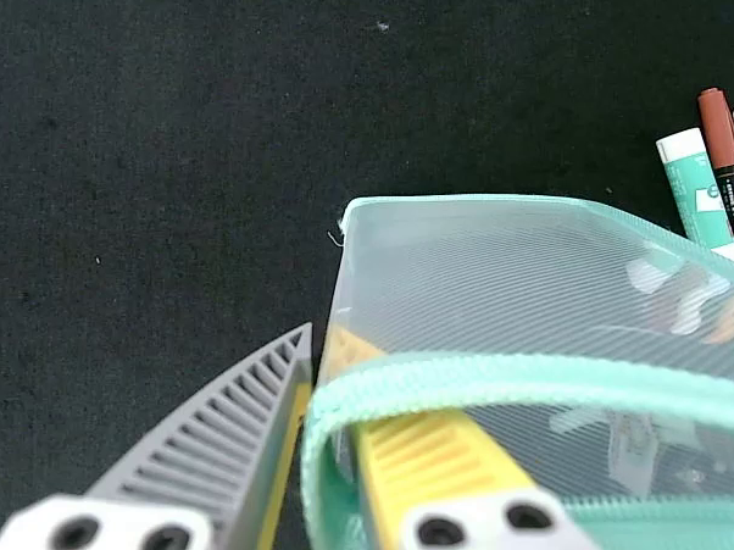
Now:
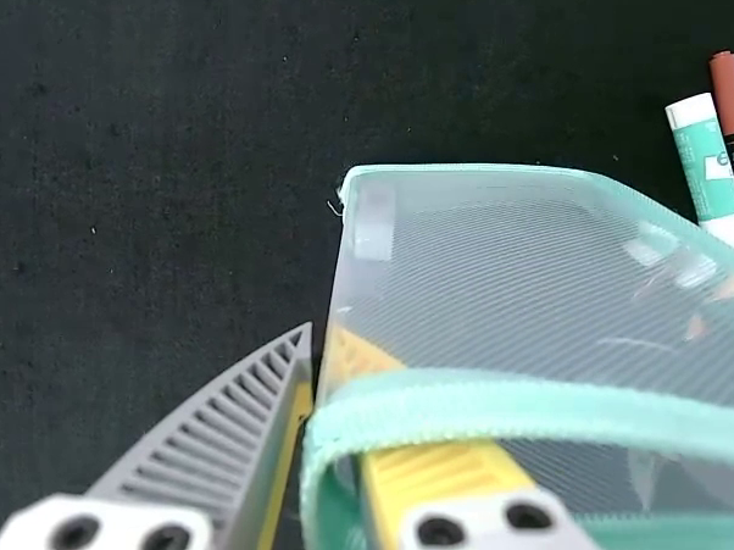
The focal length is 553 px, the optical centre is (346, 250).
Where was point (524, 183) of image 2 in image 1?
[520, 214]
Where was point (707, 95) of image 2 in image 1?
[696, 130]
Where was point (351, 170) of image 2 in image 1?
[352, 201]
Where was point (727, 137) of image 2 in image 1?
[716, 170]
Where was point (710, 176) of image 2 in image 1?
[701, 208]
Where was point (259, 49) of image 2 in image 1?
[262, 85]
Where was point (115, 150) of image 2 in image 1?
[121, 182]
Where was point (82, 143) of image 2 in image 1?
[89, 175]
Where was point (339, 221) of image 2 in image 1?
[339, 251]
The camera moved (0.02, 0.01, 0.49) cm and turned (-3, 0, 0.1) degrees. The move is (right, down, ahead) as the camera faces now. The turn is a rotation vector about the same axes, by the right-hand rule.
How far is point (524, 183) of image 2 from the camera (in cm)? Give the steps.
Match in image 1: (520, 214)
Lens distortion: small
Corrected for the turn = (520, 214) rotated by (3, 0, -0.1) degrees = (521, 184)
Shift in x = 521 - 524 = -3 px, too small to triangulate
Depth by eye ≈ 26.1 cm
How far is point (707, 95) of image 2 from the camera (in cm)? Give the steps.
Match in image 1: (696, 130)
Lens distortion: small
Corrected for the turn = (696, 130) rotated by (3, 0, -0.1) degrees = (700, 99)
Shift in x = 700 - 707 = -7 px, too small to triangulate
Depth by eye ≈ 26.8 cm
